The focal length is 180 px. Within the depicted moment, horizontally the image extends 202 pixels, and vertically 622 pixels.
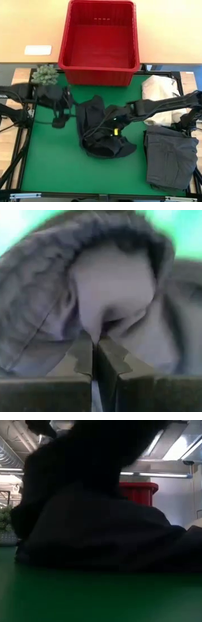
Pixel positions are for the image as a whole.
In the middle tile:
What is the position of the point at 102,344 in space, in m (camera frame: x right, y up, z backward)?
(0.000, -0.015, -0.084)

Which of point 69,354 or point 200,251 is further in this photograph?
point 200,251

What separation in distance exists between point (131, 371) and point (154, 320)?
0.160 metres

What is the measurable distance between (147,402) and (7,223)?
13.25 inches

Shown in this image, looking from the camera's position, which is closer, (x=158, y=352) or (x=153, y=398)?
(x=153, y=398)

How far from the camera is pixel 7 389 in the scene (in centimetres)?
3.1

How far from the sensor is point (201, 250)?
0.278 metres

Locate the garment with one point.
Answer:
(112, 289)

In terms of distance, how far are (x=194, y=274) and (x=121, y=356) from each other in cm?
22.1

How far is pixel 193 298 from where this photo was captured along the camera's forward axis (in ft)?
0.815

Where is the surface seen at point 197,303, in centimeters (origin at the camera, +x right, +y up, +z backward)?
(11.8, 0.9, -24.7)

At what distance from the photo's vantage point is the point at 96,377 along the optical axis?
0.089m

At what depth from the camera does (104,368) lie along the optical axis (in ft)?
0.250

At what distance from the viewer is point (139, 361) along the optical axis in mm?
70

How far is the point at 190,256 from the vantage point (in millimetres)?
274

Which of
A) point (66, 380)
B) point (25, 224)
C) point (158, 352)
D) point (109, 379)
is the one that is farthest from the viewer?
point (25, 224)

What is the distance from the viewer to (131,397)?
0.052 m

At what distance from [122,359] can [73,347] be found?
0.85 inches
